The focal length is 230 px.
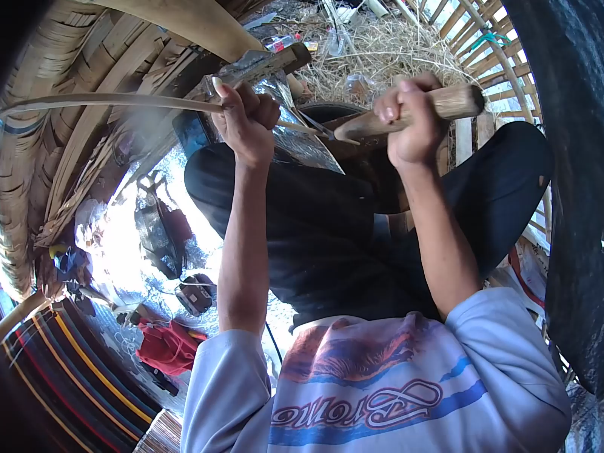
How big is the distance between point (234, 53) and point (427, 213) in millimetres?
465

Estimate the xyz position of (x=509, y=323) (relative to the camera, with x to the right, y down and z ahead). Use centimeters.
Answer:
(24.6, 12.2, 17.7)

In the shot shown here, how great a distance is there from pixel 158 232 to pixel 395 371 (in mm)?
612

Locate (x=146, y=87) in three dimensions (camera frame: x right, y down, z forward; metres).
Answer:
(-0.352, -0.292, 0.350)

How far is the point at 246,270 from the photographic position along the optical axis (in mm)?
292

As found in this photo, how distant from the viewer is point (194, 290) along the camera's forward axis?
57.3cm

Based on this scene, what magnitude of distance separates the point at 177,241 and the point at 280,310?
1.117ft

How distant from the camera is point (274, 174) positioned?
0.454m

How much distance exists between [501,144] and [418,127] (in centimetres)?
19.3

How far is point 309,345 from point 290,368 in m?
0.053

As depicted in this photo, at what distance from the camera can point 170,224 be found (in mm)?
573

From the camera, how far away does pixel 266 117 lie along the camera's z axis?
23.6 cm

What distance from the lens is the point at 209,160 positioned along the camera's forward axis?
0.351 metres

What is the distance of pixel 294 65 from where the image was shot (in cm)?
42.9

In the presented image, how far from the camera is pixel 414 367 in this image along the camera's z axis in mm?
198

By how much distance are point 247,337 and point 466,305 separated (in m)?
0.298

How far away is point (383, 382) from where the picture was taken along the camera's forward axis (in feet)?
0.630

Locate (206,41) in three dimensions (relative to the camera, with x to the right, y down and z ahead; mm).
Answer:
(-188, -325, 292)
